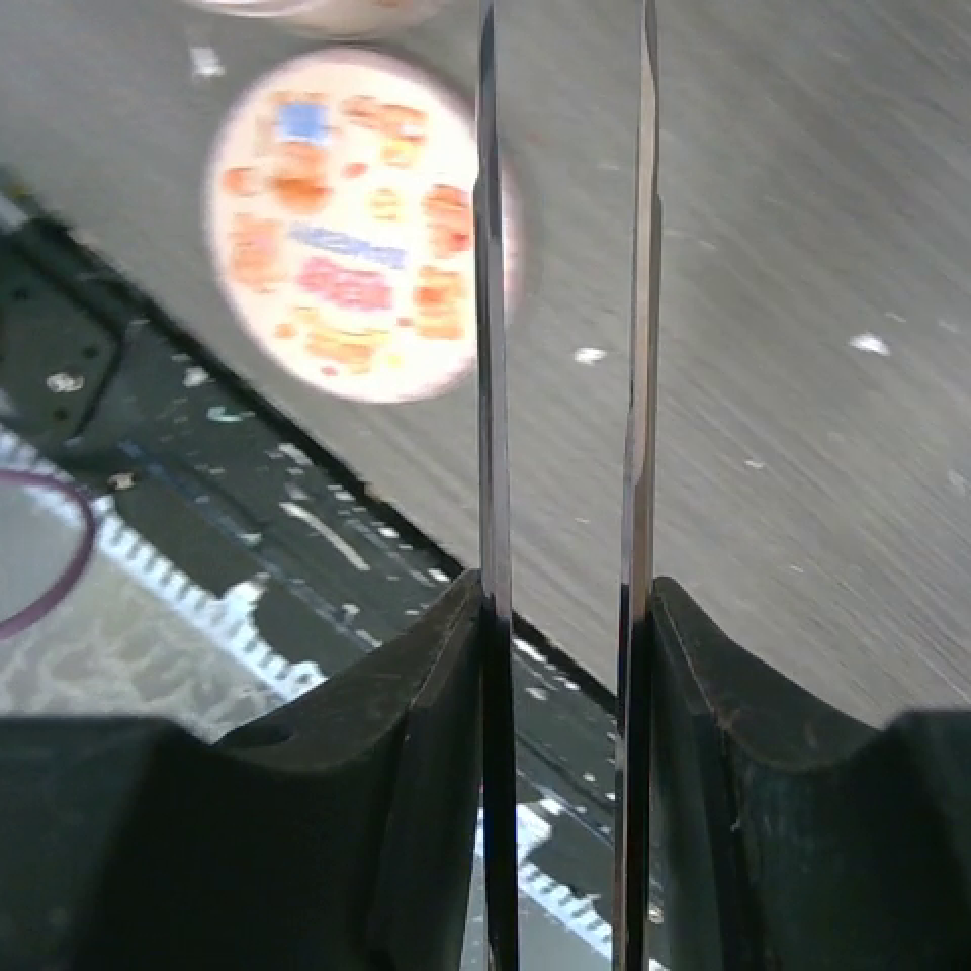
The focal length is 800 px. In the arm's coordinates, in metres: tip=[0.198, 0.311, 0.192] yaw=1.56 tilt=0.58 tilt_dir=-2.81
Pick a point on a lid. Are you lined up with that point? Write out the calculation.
Lid: at (344, 156)
Spot straight below the gripper: (673, 392)
Offset right in the picture ~ -0.124 m
Offset up in the picture ~ 0.089 m
Picture right, in the arm's axes = (cos(yaw), sin(yaw)) = (cos(1.56), sin(1.56)) = (0.011, 1.000)
Picture up, in the arm's axes = (-sin(yaw), cos(yaw)) = (-1.000, 0.011)
Move = offset right * picture right + offset up * picture up = -0.124 * (0.011, 1.000) + 0.089 * (-1.000, 0.011) = (-0.090, -0.123) m
New position = tip + move = (0.198, 0.311) + (-0.090, -0.123) = (0.108, 0.188) m
Length of the move = sqrt((-0.090)**2 + (-0.123)**2) = 0.152 m
Lined up (within 0.02 m)? 0.152 >= 0.02, so no
